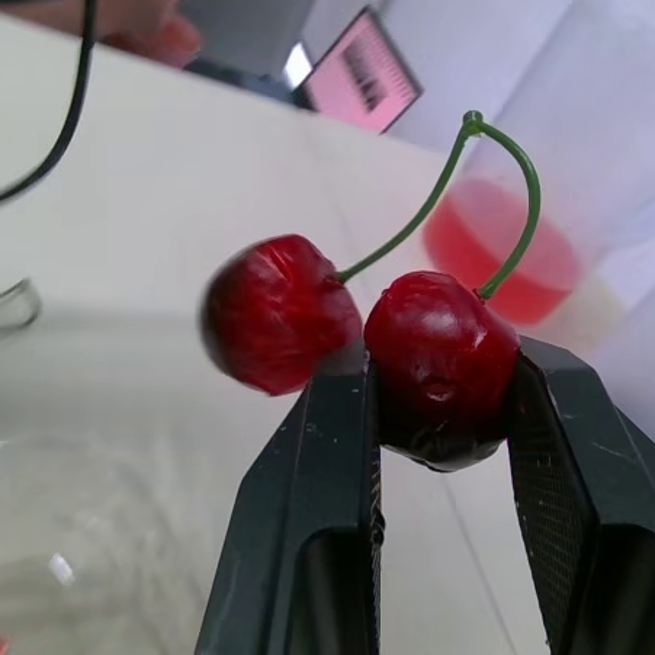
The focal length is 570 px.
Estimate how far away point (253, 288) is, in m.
0.096
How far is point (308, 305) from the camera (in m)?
0.097
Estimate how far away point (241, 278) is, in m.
0.098
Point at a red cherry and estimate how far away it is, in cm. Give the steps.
Position in the image: (278, 307)
Endpoints: (218, 366), (331, 265)
Size in pixels = √((331 − 218)² + (366 − 265)²) = 152 px
True size ≈ 2.7 cm
Distance = focal length × true size ÷ size in pixels = 570 × 2.7 ÷ 152 = 10.1 cm
